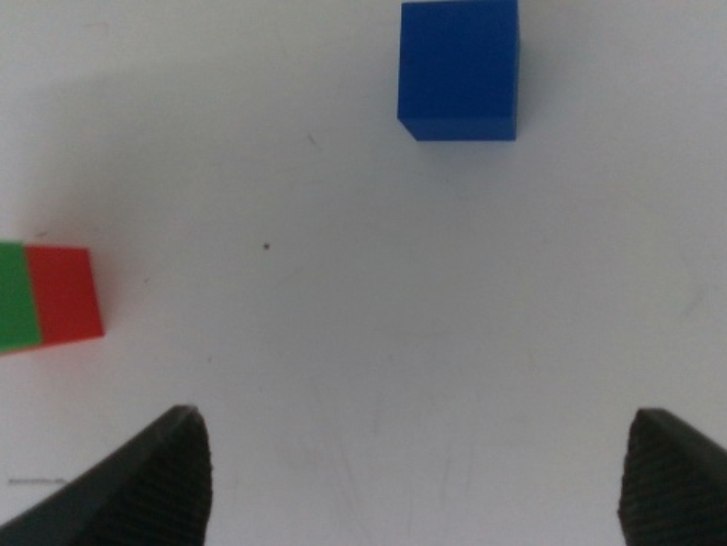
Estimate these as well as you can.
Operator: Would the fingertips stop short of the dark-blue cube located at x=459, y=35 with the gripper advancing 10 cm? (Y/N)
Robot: Y.
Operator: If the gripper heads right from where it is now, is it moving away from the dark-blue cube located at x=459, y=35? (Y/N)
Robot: N.
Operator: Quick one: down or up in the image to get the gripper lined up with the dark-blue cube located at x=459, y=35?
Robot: Up.
